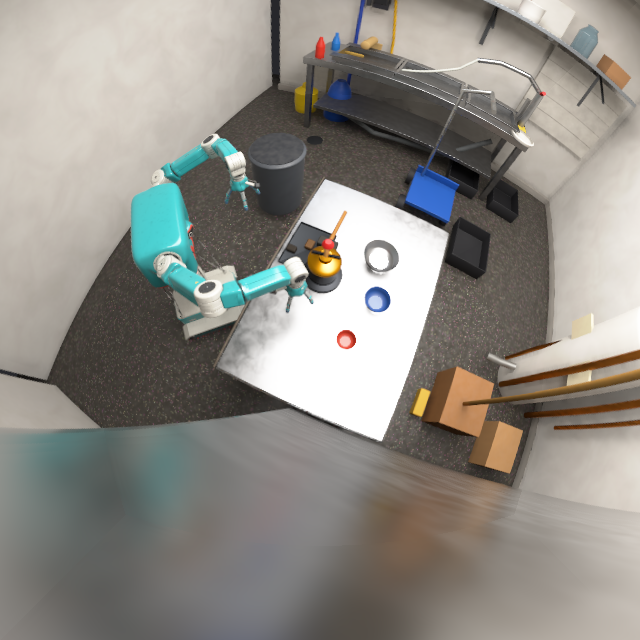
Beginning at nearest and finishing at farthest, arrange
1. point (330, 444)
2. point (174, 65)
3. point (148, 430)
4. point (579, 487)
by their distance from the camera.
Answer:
1. point (148, 430)
2. point (330, 444)
3. point (579, 487)
4. point (174, 65)

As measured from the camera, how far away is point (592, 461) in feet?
3.756

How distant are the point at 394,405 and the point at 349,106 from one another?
302.3cm

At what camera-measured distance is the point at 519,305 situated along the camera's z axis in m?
2.315

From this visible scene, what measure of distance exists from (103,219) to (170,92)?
1.292 m

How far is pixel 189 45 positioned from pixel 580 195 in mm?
4297

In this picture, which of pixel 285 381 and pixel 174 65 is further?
pixel 174 65

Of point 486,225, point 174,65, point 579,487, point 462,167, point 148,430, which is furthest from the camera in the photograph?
point 462,167

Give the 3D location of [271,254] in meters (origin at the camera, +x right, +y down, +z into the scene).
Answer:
(-0.390, -0.527, 2.250)

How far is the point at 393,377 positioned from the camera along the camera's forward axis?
48.19 inches

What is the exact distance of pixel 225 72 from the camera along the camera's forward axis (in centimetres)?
218.5

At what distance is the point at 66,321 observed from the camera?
1858 millimetres

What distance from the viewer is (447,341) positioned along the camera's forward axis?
2.145 metres

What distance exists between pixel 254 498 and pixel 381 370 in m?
1.209

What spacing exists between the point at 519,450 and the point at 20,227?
4.220 metres

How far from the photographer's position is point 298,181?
2.040 meters

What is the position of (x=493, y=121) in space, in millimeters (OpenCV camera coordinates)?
(1566, -1792, 1825)

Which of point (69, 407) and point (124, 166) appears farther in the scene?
point (124, 166)

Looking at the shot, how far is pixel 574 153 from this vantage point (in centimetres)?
198.3

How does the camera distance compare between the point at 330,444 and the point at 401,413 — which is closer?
the point at 330,444

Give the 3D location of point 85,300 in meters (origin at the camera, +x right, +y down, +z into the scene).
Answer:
(-2.130, -0.177, 2.002)

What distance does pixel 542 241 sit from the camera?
261.9 cm

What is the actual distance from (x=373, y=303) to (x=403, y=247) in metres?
0.376
